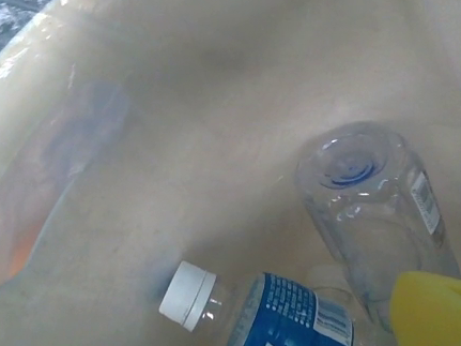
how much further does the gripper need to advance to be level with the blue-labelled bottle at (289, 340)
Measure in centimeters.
6.4
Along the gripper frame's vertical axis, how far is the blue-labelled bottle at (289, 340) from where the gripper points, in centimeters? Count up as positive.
-9.7
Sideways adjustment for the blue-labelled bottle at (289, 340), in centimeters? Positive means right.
5.0
